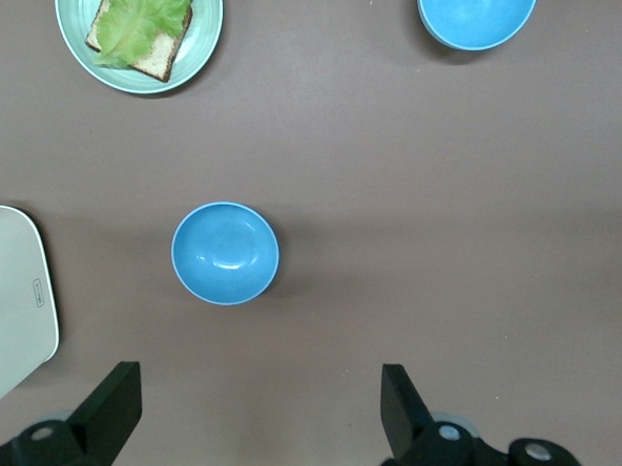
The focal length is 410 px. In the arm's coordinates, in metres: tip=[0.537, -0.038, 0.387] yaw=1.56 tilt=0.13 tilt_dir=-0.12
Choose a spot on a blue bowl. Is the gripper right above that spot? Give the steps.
Blue bowl: pixel (224, 246)
Where the gripper would land: (285, 201)
Offset right in the image ≈ -0.085 m
Offset up in the image ≈ -0.060 m
Image right, in the arm's axes = (cos(yaw), sin(yaw)) = (cos(1.56), sin(1.56)) = (0.011, 1.000)
Image up, in the arm's axes = (-sin(yaw), cos(yaw)) = (-1.000, 0.011)
Move = offset right × image right + offset up × image up = -0.085 × (0.011, 1.000) + (-0.060) × (-1.000, 0.011) = (0.059, -0.086) m
Target = tip + move = (0.537, -0.038) + (0.059, -0.086) = (0.596, -0.124) m
Length of the move = √(0.059² + (-0.086)²) = 0.104 m
Lined up (within 0.02 m)? 0.104 ≥ 0.02, so no
